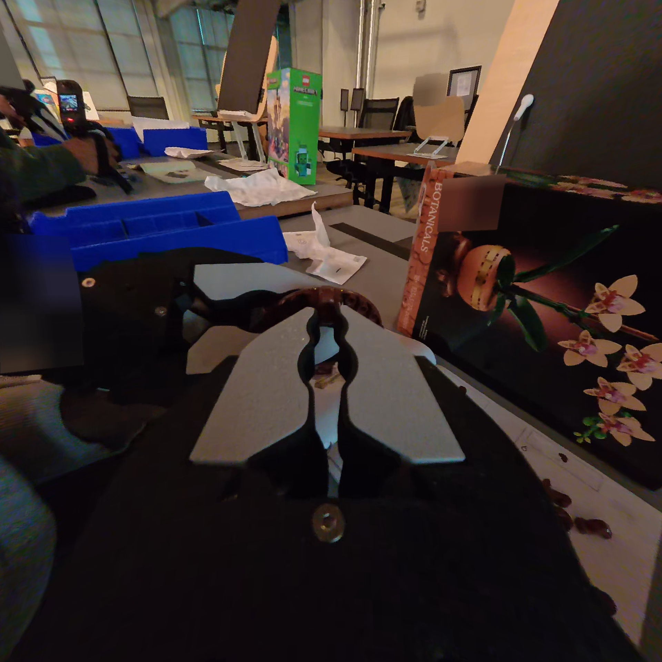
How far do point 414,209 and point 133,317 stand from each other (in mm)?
3216

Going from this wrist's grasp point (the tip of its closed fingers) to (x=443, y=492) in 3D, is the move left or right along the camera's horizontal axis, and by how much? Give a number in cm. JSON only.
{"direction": "right", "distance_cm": 2.5}

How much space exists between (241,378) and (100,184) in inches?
41.14

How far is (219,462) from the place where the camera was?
6.3 cm

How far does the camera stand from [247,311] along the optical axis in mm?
173

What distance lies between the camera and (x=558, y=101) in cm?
26.8

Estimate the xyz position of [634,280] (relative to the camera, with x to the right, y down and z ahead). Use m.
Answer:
(0.197, -0.033, 0.180)

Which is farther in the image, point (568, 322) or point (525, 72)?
point (525, 72)

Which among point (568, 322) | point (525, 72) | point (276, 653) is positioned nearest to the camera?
point (276, 653)

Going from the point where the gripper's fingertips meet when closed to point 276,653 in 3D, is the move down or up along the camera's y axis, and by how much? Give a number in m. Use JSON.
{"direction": "down", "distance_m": 0.053}

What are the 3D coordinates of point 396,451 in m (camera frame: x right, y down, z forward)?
(0.015, 0.028, 0.065)

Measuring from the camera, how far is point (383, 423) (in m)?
0.072

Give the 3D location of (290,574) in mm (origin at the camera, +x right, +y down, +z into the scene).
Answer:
(-6, 38, 43)

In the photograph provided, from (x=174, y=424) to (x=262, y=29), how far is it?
1301mm

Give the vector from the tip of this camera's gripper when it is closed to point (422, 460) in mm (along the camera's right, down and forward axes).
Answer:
(22, 40, -80)

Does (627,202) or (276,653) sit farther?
(627,202)

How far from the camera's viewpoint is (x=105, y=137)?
71.8cm

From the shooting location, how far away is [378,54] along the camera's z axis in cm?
457.3

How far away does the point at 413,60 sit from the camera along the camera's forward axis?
422.0 cm

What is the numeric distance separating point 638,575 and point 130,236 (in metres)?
0.685

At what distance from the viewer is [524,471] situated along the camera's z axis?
6.1 cm

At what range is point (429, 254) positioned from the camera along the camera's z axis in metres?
0.292

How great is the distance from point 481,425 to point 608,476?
0.862ft

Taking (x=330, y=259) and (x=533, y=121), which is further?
(x=330, y=259)

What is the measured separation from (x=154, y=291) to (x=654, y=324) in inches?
12.11

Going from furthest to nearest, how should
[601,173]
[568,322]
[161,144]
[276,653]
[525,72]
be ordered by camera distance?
1. [161,144]
2. [525,72]
3. [601,173]
4. [568,322]
5. [276,653]

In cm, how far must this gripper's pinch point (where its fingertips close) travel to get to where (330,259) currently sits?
38.6
